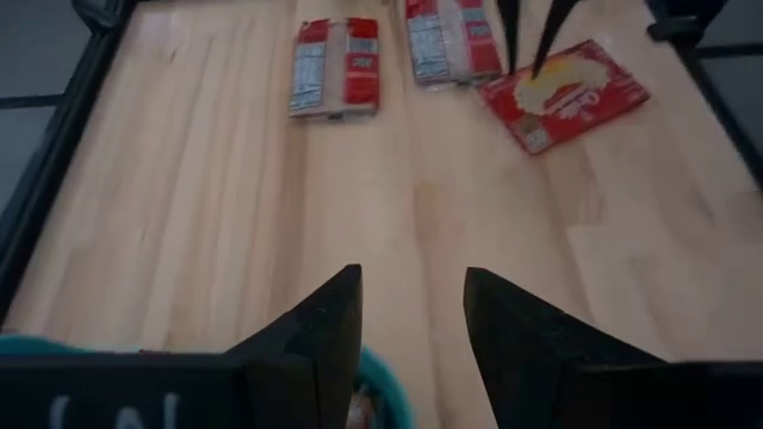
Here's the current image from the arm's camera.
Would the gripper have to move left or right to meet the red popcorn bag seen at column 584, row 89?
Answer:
Right.
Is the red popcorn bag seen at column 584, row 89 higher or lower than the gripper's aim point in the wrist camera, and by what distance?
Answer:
Up: 4.4 cm.
